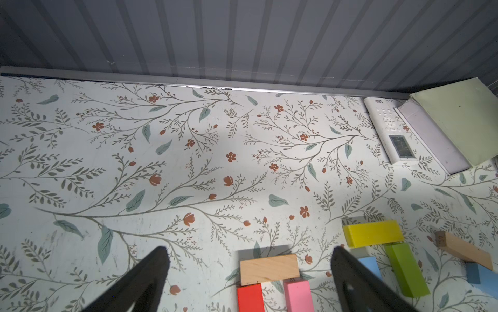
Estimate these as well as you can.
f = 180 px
camera frame (x right, y down, z forward): where is the white remote relative to the fingertip point, in cm?
=> (29.5, -11.4, 27.5)
